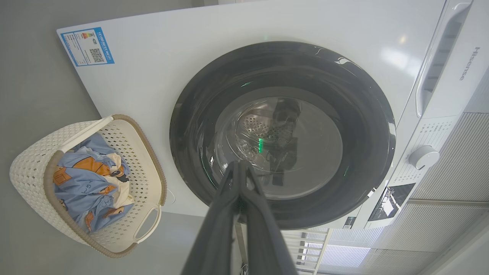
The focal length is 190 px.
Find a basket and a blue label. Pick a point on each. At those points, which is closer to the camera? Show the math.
Basket: pixel (114, 241), depth ≈ 41.2 cm
Blue label: pixel (85, 42), depth ≈ 31.7 cm
Depths: 31.7 < 41.2
Closer to the camera: blue label
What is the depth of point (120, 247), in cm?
40.4
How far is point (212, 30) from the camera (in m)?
0.295
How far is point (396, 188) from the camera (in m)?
0.442
